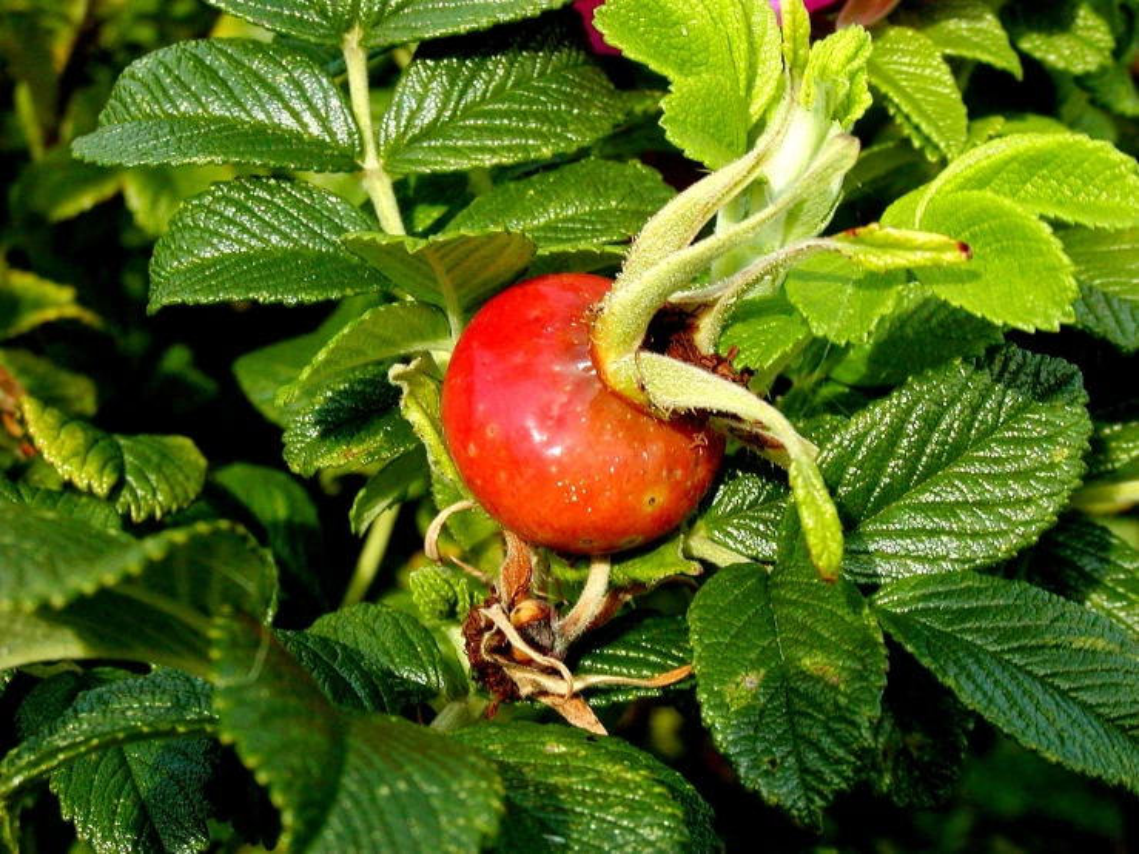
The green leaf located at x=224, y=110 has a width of 1.3 cm.
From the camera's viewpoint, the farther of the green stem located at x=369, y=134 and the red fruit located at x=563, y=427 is the green stem.
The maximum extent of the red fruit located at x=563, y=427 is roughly 2.4 cm.
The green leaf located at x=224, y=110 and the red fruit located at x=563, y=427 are 6.0 cm apart.
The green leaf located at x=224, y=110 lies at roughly 19.4 cm from the camera.
